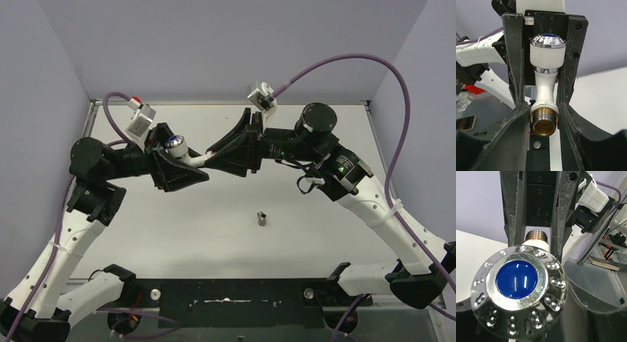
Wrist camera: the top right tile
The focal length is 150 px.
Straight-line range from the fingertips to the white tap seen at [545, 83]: 2.1 centimetres.
